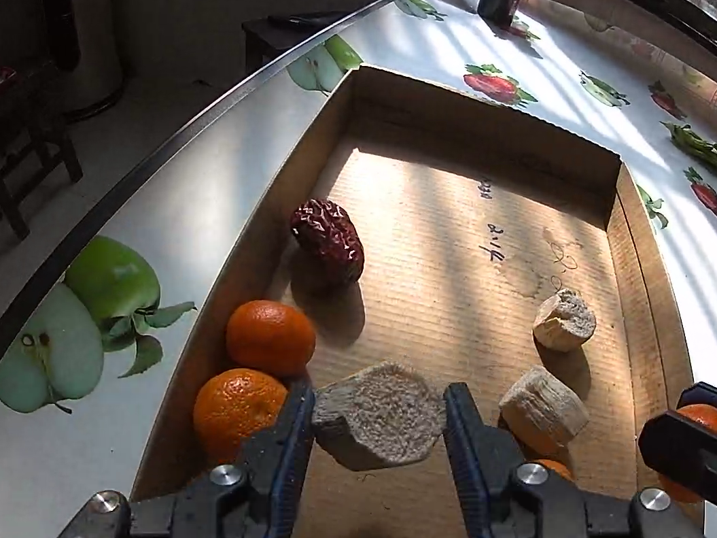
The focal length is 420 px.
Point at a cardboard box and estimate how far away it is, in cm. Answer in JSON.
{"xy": [645, 262], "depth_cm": 21.0}
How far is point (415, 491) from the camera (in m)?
0.143
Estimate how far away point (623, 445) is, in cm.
16.6
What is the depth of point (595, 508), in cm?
6.6
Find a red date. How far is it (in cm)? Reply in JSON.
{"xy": [327, 241], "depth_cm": 17.4}
